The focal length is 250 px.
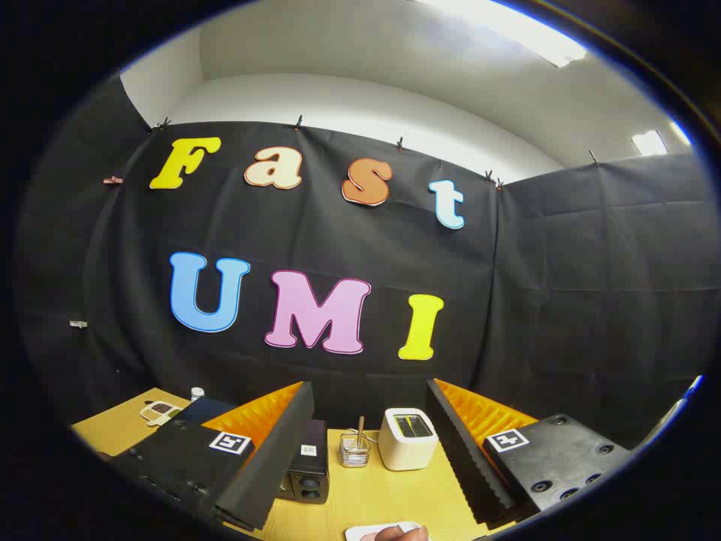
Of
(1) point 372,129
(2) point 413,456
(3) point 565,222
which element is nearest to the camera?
(2) point 413,456

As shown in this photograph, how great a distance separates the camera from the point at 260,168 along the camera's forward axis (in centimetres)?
88.4

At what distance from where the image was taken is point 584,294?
609mm

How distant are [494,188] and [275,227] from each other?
1.147 m

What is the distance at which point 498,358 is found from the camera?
0.909 m

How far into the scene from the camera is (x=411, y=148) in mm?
1120

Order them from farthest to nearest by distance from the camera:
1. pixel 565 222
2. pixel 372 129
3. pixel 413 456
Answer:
pixel 372 129 → pixel 565 222 → pixel 413 456

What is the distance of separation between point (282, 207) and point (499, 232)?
1.028m

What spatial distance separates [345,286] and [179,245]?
2.272 feet

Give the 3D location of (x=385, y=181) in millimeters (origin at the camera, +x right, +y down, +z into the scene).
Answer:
(104, -442, 998)

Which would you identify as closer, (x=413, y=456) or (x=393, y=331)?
(x=413, y=456)

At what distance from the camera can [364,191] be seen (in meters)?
0.968

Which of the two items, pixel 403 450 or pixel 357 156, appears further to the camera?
pixel 357 156

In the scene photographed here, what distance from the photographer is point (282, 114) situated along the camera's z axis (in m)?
1.036

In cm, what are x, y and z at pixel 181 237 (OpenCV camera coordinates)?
(-70.5, -15.5, 77.3)

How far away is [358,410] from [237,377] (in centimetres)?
48.7

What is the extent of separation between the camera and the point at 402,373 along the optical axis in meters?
0.881

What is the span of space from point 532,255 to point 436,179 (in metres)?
0.603

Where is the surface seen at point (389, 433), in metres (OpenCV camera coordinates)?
(0.071, 0.501, 0.518)

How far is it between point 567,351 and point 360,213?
100.7 cm

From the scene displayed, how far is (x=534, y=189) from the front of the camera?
925 mm

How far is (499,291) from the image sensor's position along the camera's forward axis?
3.333 feet

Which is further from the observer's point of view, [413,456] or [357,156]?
[357,156]
